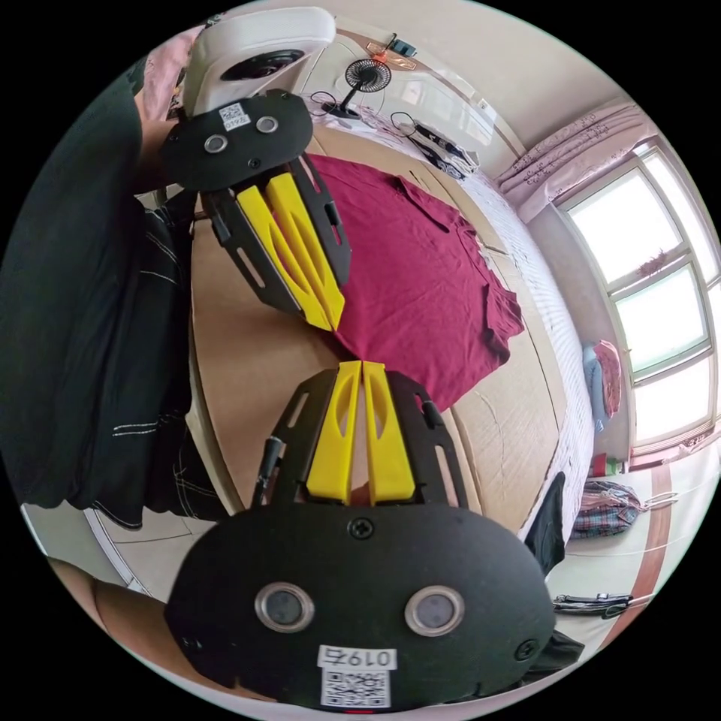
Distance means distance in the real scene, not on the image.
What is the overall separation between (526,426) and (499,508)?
0.283 metres

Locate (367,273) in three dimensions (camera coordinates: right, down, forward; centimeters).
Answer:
(1.7, -17.3, 37.8)

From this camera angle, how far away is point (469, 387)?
0.400 m

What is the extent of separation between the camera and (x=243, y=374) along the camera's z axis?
0.253m

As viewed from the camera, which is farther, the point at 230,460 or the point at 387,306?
the point at 387,306

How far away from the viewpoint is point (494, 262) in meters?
0.774

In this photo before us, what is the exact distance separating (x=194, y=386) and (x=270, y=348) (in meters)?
0.116

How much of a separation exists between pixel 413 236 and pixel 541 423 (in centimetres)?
76.9

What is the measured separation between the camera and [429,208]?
1.978 feet

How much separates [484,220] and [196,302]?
55.35 inches

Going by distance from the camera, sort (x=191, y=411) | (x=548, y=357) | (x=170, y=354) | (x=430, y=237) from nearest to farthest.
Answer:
(x=191, y=411) → (x=170, y=354) → (x=430, y=237) → (x=548, y=357)

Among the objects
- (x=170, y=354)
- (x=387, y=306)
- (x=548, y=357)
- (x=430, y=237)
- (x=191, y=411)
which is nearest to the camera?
(x=191, y=411)

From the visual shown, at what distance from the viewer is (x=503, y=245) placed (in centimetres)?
95.5

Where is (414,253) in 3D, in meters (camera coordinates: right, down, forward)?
(0.134, -0.268, 0.462)

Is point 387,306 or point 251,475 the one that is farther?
point 387,306

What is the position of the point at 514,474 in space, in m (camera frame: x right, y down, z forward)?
(0.415, 0.290, 0.429)

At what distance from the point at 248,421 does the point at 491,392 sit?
51.5 centimetres

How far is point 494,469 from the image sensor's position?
0.396m

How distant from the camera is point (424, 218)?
55.6 cm

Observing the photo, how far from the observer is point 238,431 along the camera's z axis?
23.1cm

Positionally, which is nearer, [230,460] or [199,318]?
[230,460]

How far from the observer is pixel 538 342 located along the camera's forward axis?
0.778 m

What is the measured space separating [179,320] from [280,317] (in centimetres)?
17.4
